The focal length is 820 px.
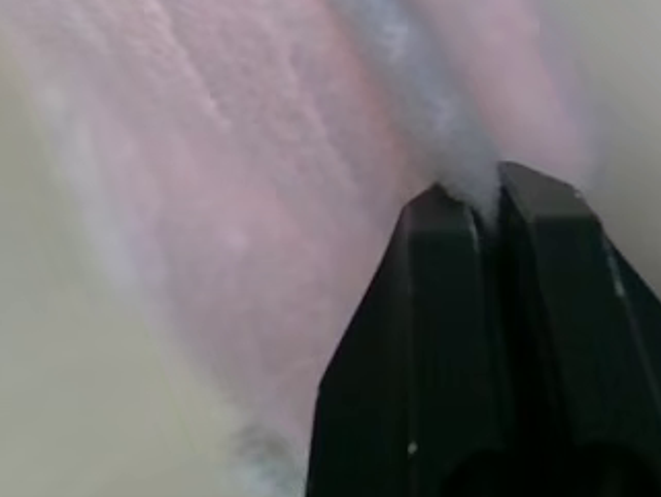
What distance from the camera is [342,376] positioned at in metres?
0.066

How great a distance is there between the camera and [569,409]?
6.1 centimetres

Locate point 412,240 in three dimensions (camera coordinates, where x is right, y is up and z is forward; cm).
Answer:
(0.8, 0.1, 7.5)

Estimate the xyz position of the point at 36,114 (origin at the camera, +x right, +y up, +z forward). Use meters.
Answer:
(-0.065, 0.030, 0.183)

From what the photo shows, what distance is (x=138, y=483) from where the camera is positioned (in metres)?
0.175

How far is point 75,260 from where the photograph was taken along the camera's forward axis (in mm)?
182

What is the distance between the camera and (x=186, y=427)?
17.7 centimetres

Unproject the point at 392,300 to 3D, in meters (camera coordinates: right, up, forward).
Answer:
(0.005, -0.004, 0.071)

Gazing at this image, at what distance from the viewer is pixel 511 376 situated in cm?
6.9

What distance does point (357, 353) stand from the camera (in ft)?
0.221

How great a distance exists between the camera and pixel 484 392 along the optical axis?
6.3cm

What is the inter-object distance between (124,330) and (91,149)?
0.129ft

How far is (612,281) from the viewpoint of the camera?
6.9 centimetres
